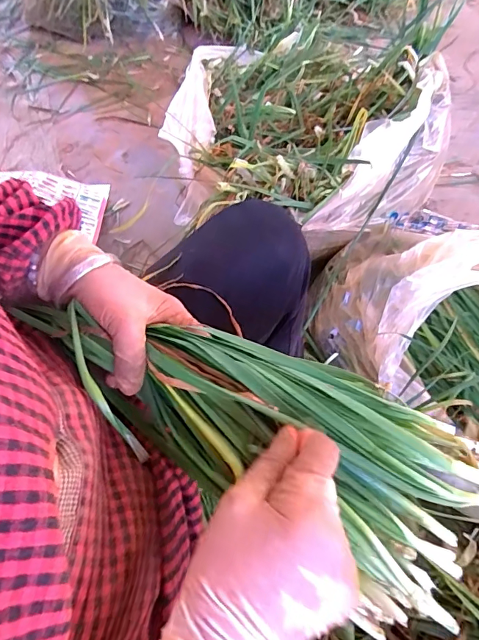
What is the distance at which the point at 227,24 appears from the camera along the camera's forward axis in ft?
5.092

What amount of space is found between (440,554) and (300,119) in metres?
0.775

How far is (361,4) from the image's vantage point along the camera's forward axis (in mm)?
1610

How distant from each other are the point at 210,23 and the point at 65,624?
6.128 ft

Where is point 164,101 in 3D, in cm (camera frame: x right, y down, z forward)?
(-26.1, -75.5, 143.8)

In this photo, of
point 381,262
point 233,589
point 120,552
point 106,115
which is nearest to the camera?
point 233,589

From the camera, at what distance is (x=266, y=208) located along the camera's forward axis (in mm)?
468

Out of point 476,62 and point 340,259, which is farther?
point 476,62

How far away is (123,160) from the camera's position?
122.8 centimetres

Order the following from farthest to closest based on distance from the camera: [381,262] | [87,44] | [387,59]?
[87,44] > [387,59] > [381,262]

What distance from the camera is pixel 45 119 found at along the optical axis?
1353 mm

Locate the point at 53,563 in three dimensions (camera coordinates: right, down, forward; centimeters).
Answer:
(-8.1, 10.5, 19.1)

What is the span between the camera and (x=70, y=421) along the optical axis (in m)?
0.294

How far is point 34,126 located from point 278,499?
147.6cm

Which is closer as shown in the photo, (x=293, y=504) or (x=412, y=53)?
(x=293, y=504)

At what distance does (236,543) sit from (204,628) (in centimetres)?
3.8

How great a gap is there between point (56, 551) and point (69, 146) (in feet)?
4.355

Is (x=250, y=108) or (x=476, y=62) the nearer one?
(x=250, y=108)

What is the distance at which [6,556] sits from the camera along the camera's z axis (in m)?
0.180

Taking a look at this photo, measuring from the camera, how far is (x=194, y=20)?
150.2 cm

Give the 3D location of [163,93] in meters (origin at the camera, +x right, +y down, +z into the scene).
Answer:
(-0.263, -0.784, 1.432)

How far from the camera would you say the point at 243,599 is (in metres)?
0.215

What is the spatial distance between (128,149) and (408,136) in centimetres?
83.9
